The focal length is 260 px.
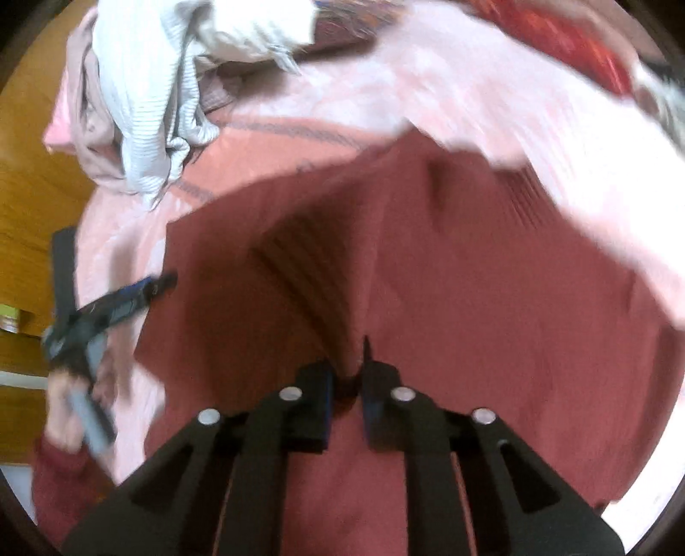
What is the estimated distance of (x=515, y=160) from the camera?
0.178 m

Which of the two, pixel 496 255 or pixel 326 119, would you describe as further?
pixel 326 119

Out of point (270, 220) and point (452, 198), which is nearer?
point (452, 198)

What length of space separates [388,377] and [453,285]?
0.316ft

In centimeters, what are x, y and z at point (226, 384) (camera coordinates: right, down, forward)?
(-9.5, 8.6, 18.6)

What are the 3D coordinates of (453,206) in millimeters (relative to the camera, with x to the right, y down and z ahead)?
(77, -51, 169)

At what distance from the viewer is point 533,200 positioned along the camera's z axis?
15.5 cm

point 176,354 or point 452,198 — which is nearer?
point 452,198

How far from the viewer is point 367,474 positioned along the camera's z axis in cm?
14.3

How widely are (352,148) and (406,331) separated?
164 millimetres

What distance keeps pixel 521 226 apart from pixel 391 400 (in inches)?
6.24

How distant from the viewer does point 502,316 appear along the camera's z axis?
0.489 ft

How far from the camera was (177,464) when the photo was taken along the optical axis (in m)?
0.048

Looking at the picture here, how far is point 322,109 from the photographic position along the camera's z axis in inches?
9.39

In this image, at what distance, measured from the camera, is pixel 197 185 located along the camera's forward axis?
270mm

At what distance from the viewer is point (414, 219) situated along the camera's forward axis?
17.7 centimetres

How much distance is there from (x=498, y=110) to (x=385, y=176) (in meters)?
0.158

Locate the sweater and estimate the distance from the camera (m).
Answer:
(471, 278), 0.160 m
